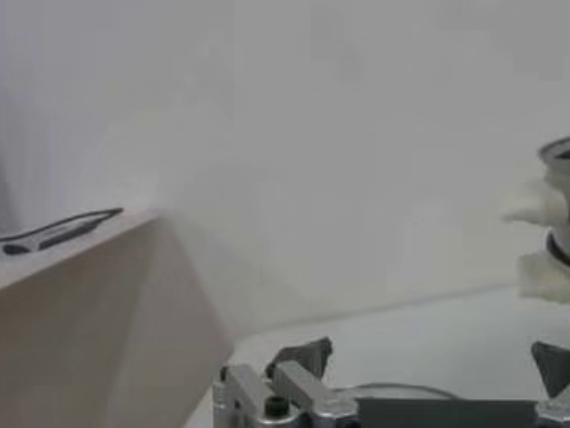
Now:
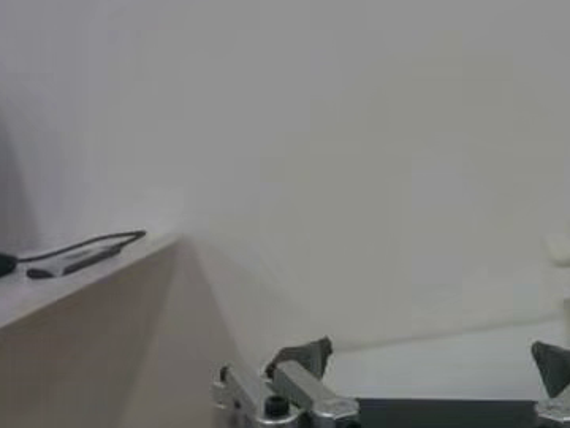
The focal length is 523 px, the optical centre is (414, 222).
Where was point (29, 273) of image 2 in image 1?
[6, 249]
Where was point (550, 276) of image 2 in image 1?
[525, 242]
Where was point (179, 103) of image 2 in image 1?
[152, 81]
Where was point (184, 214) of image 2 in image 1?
[162, 192]
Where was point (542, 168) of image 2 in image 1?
[514, 136]
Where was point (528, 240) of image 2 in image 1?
[502, 207]
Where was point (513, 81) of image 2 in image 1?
[483, 50]
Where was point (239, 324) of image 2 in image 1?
[222, 298]
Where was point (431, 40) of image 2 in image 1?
[401, 11]
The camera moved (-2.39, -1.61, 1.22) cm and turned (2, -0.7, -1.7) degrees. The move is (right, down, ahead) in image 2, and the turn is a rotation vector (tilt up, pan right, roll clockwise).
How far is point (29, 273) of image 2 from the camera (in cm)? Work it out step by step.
Match in image 1: (6, 249)
Lens distortion: too large to triangulate
Estimated depth ≈ 49.5 cm
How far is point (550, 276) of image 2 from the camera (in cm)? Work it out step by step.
Match in image 1: (525, 242)
Lens distortion: small
Without the rotation = (525, 242) rotated by (-2, 0.7, 1.7) degrees = (531, 264)
Parallax in x = 531 - 550 = -19 px
Pixels from centre = 531 - 414 = 117 px
Depth = (focal length * move right - pixels from centre * move ahead) / parallax = (523 * (-2.39) - 117 * 1.22) / (-19) = (-1249.97 - 142.74) / (-19) = -1392.71 / (-19) = 73.3 cm
